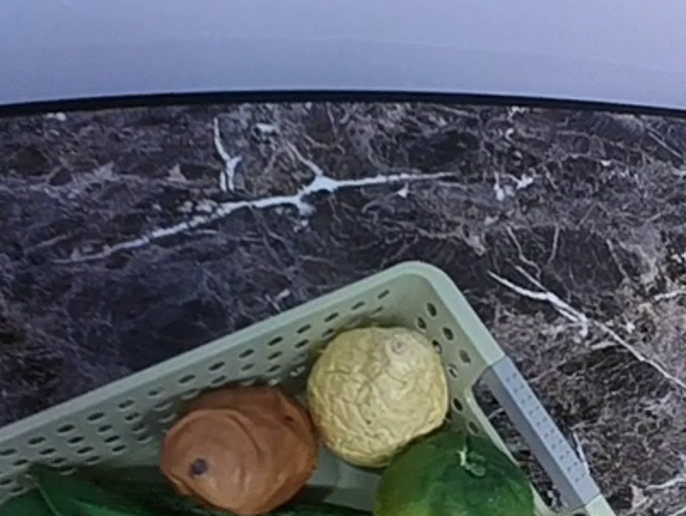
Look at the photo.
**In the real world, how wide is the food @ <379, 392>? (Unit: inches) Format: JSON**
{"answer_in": 2.6}

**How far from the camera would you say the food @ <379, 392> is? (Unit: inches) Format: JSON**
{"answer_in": 9.9}

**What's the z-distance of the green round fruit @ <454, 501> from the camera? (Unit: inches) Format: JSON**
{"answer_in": 8.8}

